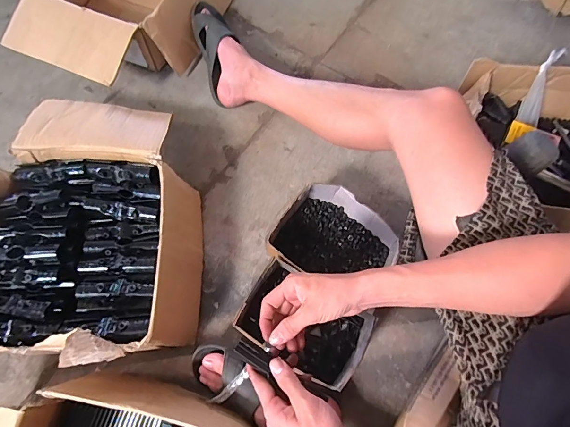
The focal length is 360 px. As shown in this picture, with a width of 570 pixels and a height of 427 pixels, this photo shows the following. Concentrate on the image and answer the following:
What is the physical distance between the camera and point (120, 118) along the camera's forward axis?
683 millimetres

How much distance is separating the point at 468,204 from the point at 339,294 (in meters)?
0.217

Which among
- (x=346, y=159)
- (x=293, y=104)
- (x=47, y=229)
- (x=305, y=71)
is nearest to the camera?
(x=47, y=229)

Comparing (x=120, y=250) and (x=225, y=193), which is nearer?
(x=120, y=250)

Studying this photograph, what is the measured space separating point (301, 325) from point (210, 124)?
0.536 m

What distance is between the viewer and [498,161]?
499 millimetres

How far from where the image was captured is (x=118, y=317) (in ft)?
1.846

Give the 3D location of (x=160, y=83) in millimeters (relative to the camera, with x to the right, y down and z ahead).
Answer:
(-291, -304, 849)

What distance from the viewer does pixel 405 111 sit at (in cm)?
55.2

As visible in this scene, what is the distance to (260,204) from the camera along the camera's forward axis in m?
0.747

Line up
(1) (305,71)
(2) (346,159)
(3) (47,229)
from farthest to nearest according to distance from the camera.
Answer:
(1) (305,71) > (2) (346,159) > (3) (47,229)

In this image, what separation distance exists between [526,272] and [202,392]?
522 mm

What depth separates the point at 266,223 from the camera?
0.729m

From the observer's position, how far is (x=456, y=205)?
49.1 cm

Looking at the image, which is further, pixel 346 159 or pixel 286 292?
pixel 346 159

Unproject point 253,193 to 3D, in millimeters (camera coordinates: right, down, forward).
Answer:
(-66, -41, 754)

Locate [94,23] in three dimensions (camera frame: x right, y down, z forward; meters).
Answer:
(-0.383, -0.383, 0.729)

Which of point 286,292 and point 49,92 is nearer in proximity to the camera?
point 286,292

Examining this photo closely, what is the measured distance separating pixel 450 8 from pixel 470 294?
88.5 centimetres

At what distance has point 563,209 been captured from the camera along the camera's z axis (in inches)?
23.70

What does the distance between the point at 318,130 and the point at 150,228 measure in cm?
35.4

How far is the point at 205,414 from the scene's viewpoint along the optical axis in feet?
1.724

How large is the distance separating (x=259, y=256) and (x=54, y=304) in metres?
0.350
